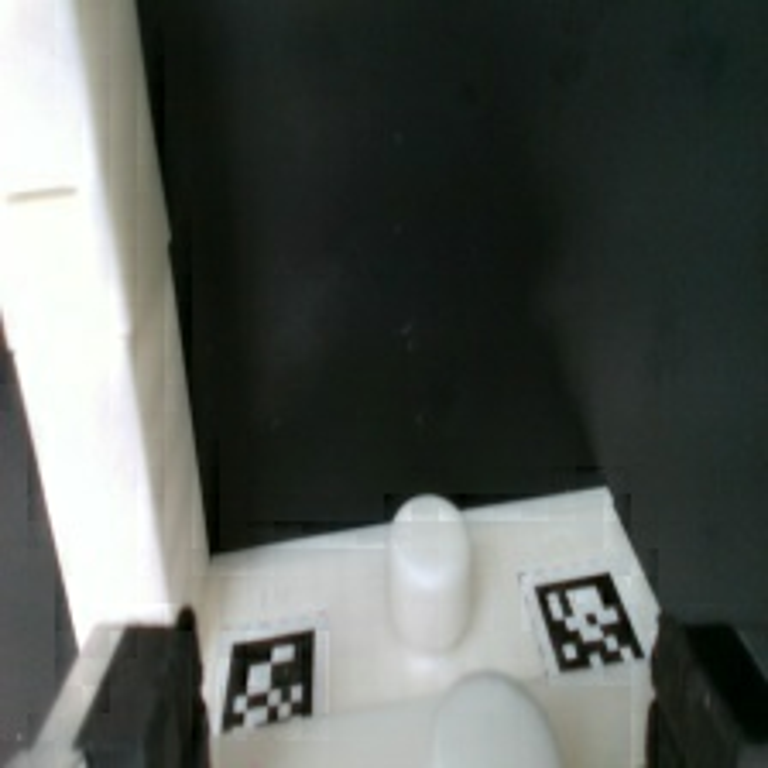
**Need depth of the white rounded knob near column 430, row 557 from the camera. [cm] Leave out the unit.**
12.7

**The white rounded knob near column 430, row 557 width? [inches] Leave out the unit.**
0.7

